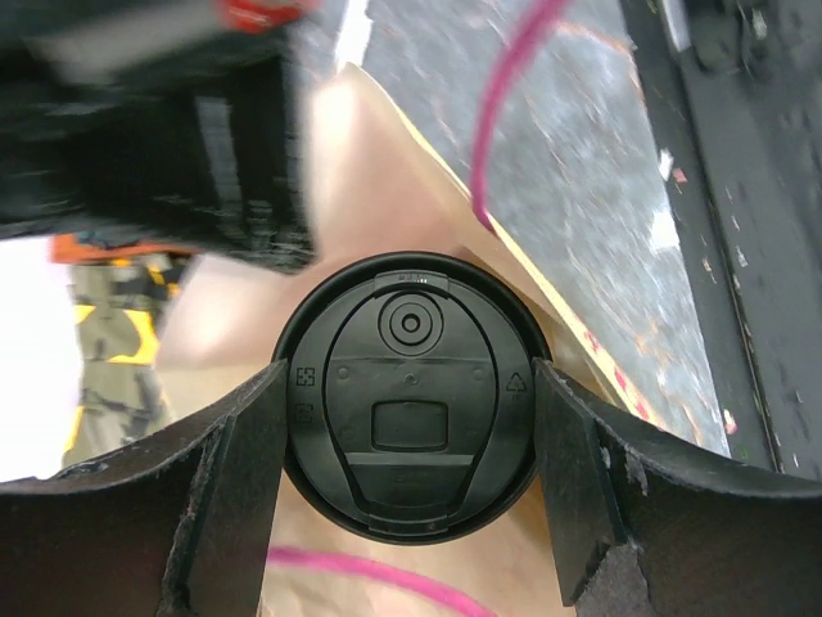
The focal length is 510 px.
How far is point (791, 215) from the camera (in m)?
0.320
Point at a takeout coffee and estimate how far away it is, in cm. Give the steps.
Location: (410, 402)
Edge pixels: (411, 253), (411, 543)
Span in the image = 543 - 253 = 290 px
True span ≈ 8.1 cm
Distance = focal length * true span / span in the image = 510 * 8.1 / 290 = 14.2 cm
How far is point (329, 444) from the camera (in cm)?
13.9
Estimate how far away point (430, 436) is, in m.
0.141
